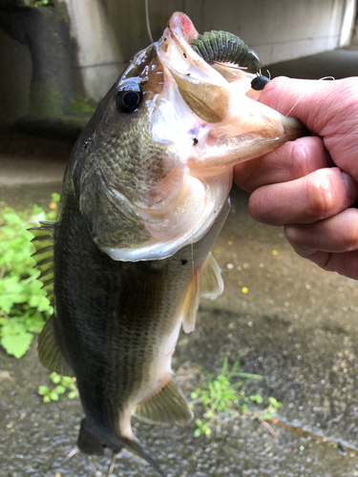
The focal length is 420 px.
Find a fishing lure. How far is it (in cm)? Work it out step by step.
Location: (229, 53)
Edges: (198, 35), (268, 79)
Span in the image = √((268 − 198)² + (79 − 35)²) = 83 px
Actual span ≈ 3.5 cm
Distance = focal length × actual span / span in the image = 420 × 3.5 / 83 = 17.7 cm
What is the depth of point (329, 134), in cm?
18.2
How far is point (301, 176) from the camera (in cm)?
19.1
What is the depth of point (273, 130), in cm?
18.1
